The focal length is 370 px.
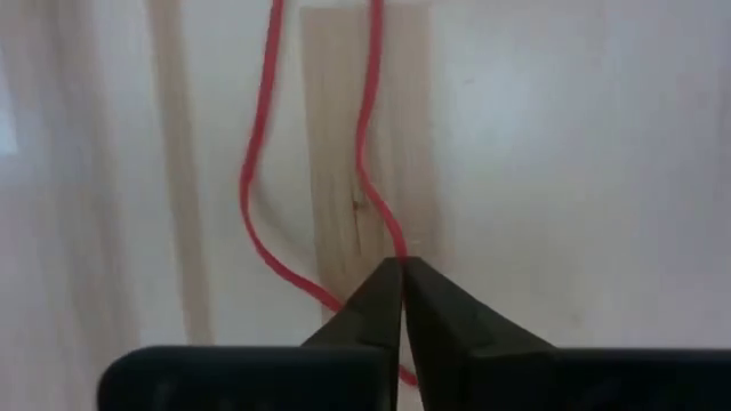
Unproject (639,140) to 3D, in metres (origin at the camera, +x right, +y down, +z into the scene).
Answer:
(0.083, -0.021, 0.113)

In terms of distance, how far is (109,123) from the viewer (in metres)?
0.109

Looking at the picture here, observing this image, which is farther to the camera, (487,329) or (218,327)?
(218,327)

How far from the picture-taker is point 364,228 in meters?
0.115

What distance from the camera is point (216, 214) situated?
0.373 ft

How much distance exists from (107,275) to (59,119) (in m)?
0.049

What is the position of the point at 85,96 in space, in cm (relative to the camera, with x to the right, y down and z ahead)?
(-8.2, -3.3, 10.8)

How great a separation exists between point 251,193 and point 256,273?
0.025 m

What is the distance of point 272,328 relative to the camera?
119 millimetres

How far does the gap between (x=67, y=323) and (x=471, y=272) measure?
130 millimetres

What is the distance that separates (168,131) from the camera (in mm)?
110

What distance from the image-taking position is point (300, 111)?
110 mm

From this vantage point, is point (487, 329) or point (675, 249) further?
point (675, 249)

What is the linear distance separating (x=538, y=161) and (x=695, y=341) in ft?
0.269

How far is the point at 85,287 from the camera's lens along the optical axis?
0.116 m

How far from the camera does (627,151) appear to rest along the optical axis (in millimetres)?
113

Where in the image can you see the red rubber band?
(246, 188)
